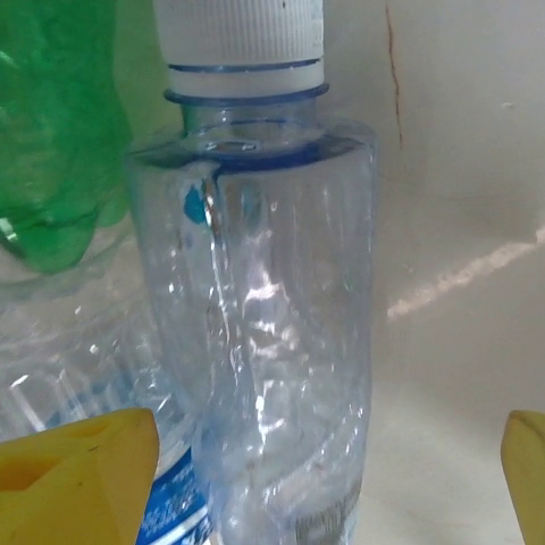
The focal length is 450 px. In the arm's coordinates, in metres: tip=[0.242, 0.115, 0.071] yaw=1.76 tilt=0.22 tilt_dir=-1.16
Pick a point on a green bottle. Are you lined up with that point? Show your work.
Green bottle: pixel (43, 126)
Spot straight below the gripper: (367, 298)
Offset right in the picture ≈ -0.063 m
Offset up in the picture ≈ 0.058 m
Picture right, in the arm's axes = (cos(yaw), sin(yaw)) = (cos(1.76), sin(1.76)) = (-0.188, 0.982)
Picture up, in the arm's axes = (-sin(yaw), cos(yaw)) = (-0.982, -0.188)
Move = offset right × picture right + offset up × picture up = -0.063 × (-0.188, 0.982) + 0.058 × (-0.982, -0.188) = (-0.045, -0.073) m
Target = tip + move = (0.242, 0.115) + (-0.045, -0.073) = (0.197, 0.042) m
Length of the move = √((-0.045)² + (-0.073)²) = 0.086 m
Lined up (within 0.02 m)? 0.086 ≥ 0.02, so no
